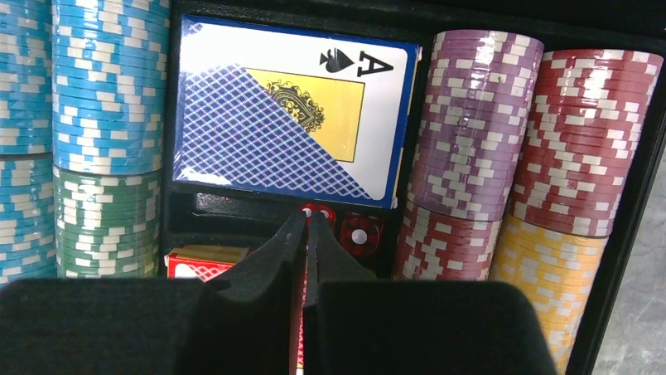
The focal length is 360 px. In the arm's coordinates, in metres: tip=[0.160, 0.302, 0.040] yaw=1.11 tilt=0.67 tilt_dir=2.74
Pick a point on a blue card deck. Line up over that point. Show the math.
Blue card deck: pixel (287, 119)
Spot straight below the gripper: (307, 219)
Error right in the picture: about -0.007 m
Error up in the picture: about 0.041 m
Picture right, in the arm's axes = (cos(yaw), sin(yaw)) = (cos(1.11), sin(1.11)) = (0.445, 0.896)
Picture up, in the arm's axes = (-sin(yaw), cos(yaw)) = (-0.896, 0.445)
Move = error right * picture right + error up * picture up = -0.007 * (0.445, 0.896) + 0.041 * (-0.896, 0.445) = (-0.040, 0.012) m
Goal = tip + move = (0.160, 0.302) + (-0.040, 0.012) = (0.120, 0.314) m
Length of the move = sqrt((-0.040)^2 + 0.012^2) = 0.042 m
Lined up before moving (within 0.02 m)? 0.042 >= 0.02, so no
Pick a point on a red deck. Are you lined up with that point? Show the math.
Red deck: pixel (200, 263)
Spot straight below the gripper: (307, 219)
Error right in the picture: about -0.046 m
Error up in the picture: about -0.020 m
Picture right, in the arm's axes = (cos(yaw), sin(yaw)) = (cos(1.11), sin(1.11)) = (0.445, 0.896)
Picture up, in the arm's axes = (-sin(yaw), cos(yaw)) = (-0.896, 0.445)
Move = error right * picture right + error up * picture up = -0.046 * (0.445, 0.896) + (-0.020) * (-0.896, 0.445) = (-0.003, -0.050) m
Goal = tip + move = (0.160, 0.302) + (-0.003, -0.050) = (0.157, 0.252) m
Length of the move = sqrt((-0.003)^2 + (-0.050)^2) = 0.050 m
Lined up (within 0.02 m)? 0.050 >= 0.02, so no
